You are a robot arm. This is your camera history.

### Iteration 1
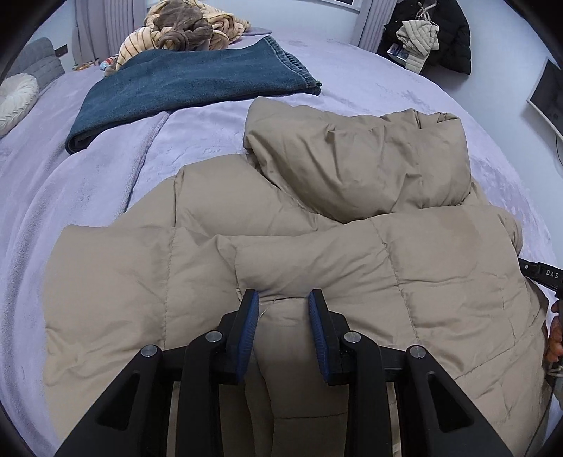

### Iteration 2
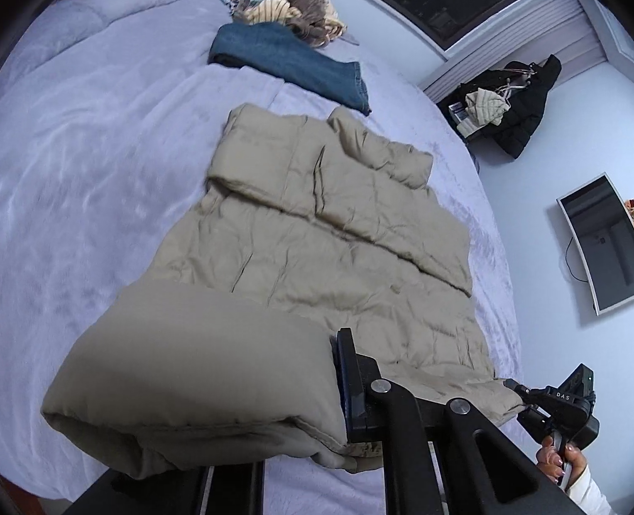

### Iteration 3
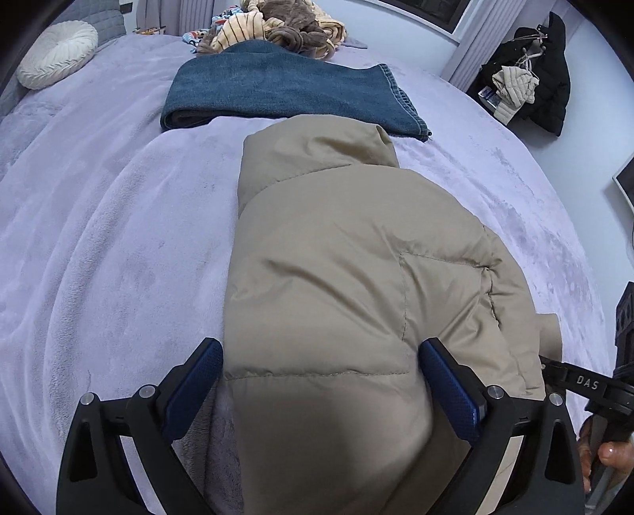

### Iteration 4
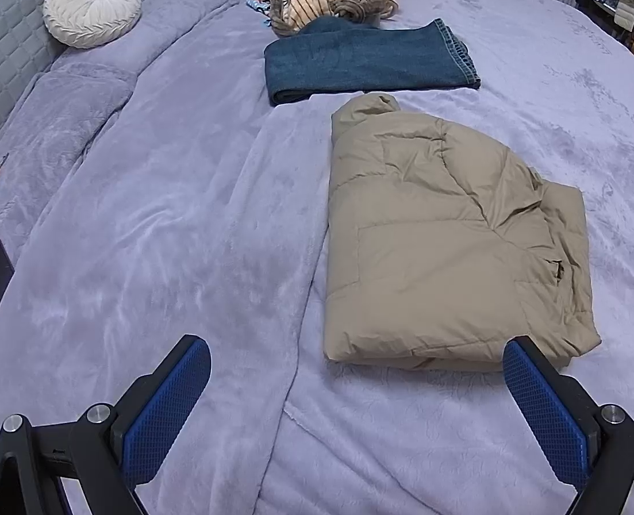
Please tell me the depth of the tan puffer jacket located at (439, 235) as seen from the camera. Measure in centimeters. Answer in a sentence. The tan puffer jacket located at (439, 235) sits about 33.0 cm away.
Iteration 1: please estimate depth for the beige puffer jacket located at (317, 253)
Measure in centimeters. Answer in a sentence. It's 11.6 cm away.
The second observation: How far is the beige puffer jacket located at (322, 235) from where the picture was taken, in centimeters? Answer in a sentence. The depth is 31.8 cm.
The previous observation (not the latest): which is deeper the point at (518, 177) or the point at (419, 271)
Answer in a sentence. I'd go with the point at (518, 177).
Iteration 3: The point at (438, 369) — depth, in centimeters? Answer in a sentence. Its depth is about 8.5 cm.
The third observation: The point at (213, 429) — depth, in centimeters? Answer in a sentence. It's roughly 11.5 cm from the lens.
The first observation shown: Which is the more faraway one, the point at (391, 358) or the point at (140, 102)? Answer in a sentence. It's the point at (140, 102).
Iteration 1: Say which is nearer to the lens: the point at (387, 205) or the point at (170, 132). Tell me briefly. Should be the point at (387, 205).
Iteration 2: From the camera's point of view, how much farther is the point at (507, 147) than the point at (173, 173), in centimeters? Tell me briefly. Something like 118.2 cm.
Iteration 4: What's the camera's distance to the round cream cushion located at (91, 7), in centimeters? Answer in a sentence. It's about 75.8 cm away.
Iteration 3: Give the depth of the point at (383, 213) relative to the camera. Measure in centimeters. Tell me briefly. About 12.8 cm.
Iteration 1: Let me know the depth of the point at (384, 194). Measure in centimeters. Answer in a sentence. Its depth is about 14.4 cm.
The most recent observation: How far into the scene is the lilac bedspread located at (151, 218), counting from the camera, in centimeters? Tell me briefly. Close to 49.3 cm.
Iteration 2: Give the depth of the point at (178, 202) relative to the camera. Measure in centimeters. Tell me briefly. Looks like 25.5 cm.
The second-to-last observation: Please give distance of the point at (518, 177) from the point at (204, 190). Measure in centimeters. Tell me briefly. 77.5 cm
